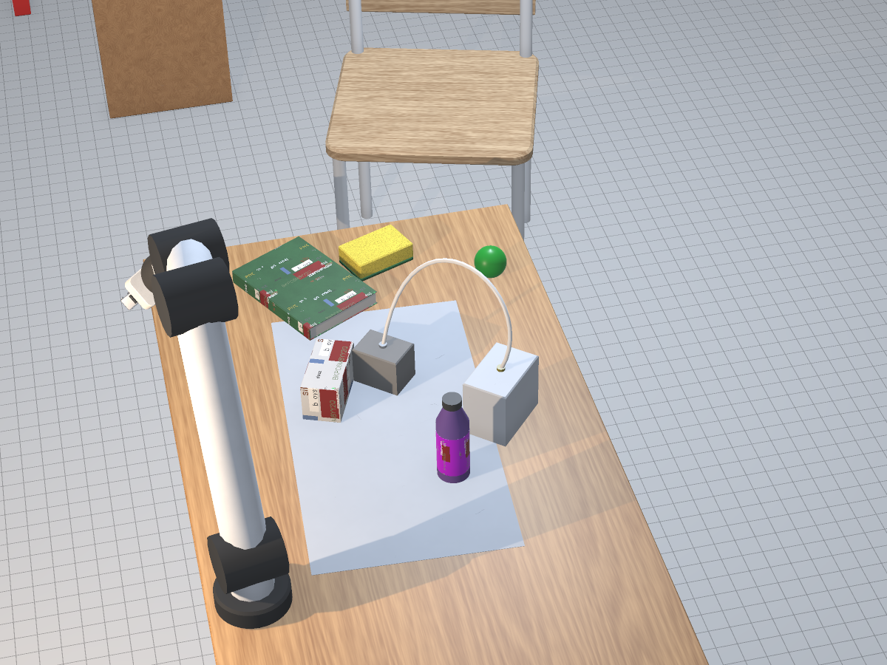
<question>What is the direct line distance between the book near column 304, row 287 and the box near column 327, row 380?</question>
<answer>About 0.30 metres.</answer>
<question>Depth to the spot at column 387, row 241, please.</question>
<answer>About 3.41 metres.</answer>
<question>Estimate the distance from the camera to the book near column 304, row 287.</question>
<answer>About 3.33 metres.</answer>
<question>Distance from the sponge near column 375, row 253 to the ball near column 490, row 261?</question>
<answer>About 0.20 metres.</answer>
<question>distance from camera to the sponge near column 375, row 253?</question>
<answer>About 3.38 metres.</answer>
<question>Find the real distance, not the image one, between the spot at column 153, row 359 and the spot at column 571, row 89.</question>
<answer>About 1.45 metres.</answer>
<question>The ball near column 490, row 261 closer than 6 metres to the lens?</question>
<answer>Yes.</answer>
